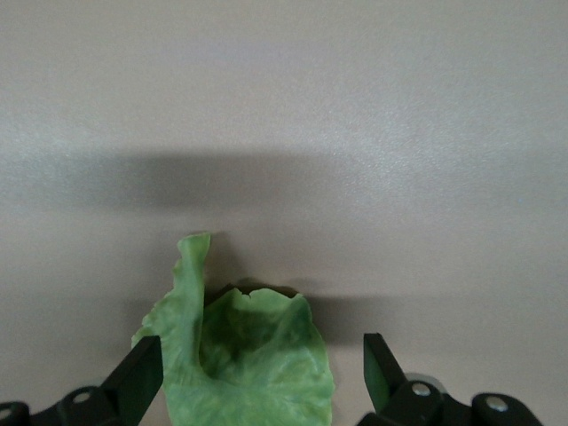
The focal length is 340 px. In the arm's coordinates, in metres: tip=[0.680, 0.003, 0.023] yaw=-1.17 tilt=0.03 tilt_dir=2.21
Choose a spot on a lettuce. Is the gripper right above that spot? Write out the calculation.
Lettuce: pixel (240, 364)
Where the gripper would land: (265, 325)
Offset right in the image ≈ -0.014 m
Offset up in the image ≈ -0.021 m
Image right, in the arm's axes = (cos(yaw), sin(yaw)) = (cos(-1.17), sin(-1.17)) = (0.390, -0.921)
Image up, in the arm's axes = (-sin(yaw), cos(yaw)) = (0.921, 0.390)
Move = offset right * image right + offset up * image up = -0.014 * (0.390, -0.921) + (-0.021) * (0.921, 0.390) = (-0.025, 0.005) m
New position = tip + move = (0.680, 0.003) + (-0.025, 0.005) = (0.655, 0.008) m
Distance to move = sqrt((-0.025)^2 + 0.005^2) = 0.025 m
Lined up (within 0.02 m)? 0.025 >= 0.02, so no
